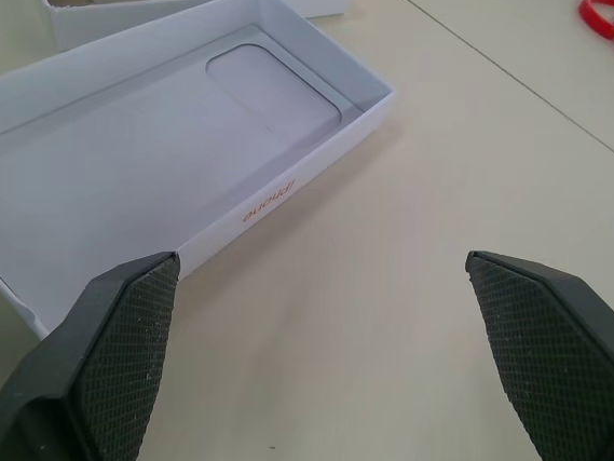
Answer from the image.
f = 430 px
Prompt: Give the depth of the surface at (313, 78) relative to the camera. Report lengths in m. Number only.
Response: 0.247

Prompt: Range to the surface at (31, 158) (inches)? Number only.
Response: 6.9

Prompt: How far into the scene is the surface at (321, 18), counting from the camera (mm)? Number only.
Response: 294

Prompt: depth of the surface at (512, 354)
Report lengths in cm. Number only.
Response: 8.5

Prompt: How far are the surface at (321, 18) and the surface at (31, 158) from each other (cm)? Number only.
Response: 20.8

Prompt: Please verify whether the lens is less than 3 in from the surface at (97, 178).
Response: No.

